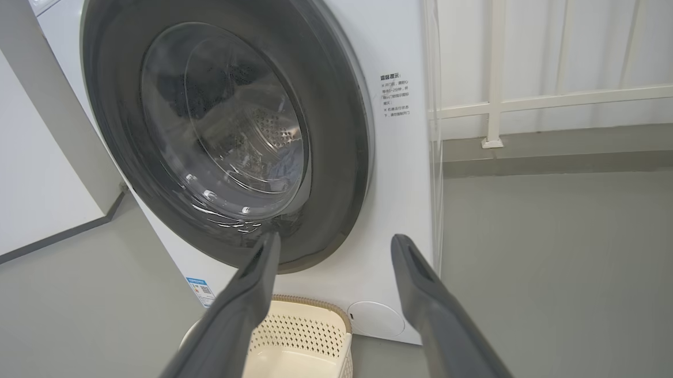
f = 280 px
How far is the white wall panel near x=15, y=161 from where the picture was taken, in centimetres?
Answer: 114.0 centimetres.
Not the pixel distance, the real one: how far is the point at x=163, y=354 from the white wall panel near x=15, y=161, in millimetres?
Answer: 1265 millimetres.
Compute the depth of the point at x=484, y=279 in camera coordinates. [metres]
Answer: 0.624 metres.
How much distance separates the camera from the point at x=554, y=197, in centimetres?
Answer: 85.0 centimetres.
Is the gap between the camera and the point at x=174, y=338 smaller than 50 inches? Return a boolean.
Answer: True
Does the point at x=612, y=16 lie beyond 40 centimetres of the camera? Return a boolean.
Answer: True
